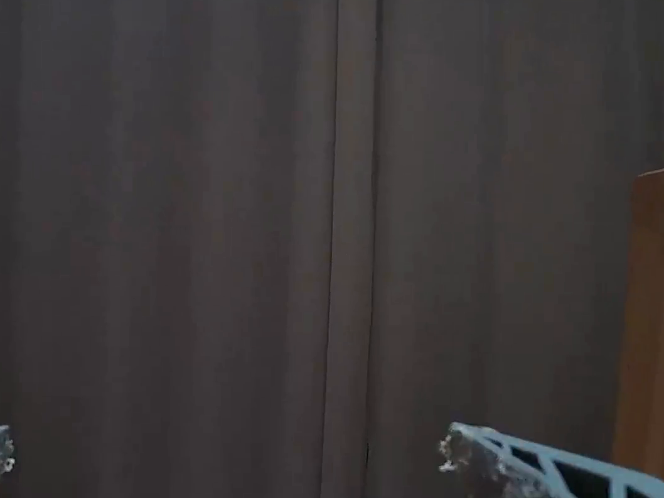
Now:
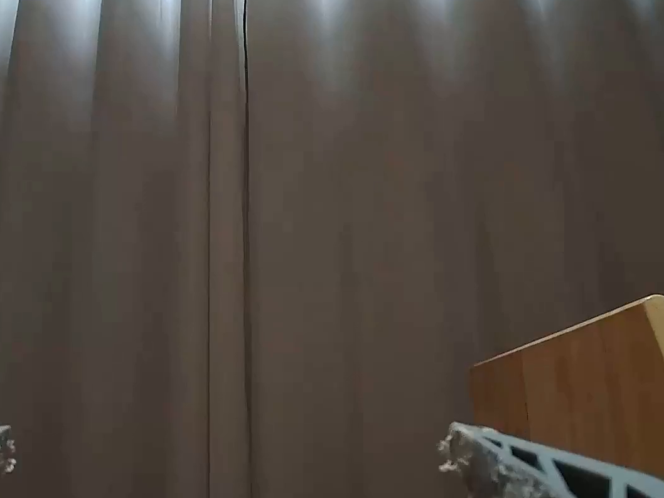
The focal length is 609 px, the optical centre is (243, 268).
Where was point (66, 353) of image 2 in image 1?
[187, 142]
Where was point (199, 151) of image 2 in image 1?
out of view
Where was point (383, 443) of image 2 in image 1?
[516, 244]
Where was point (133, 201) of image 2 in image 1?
out of view
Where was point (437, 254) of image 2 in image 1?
[599, 35]
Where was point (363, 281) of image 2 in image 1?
[511, 64]
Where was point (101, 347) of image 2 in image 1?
[221, 136]
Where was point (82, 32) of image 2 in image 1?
out of view
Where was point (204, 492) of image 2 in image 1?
[324, 282]
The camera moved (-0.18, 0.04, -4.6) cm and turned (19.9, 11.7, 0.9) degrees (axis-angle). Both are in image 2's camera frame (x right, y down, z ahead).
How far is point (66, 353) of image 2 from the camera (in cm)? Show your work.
Match in image 1: (187, 142)
Lens distortion: small
Corrected for the turn = (187, 142) rotated by (-19.9, -11.7, -0.9) degrees = (57, 358)
Parallax in x = 57 - 66 = -9 px, too small to triangulate
Estimated depth ≈ 123.1 cm
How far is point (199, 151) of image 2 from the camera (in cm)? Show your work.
Match in image 1: out of view, so can't triangulate
Estimated depth ≈ 132.1 cm
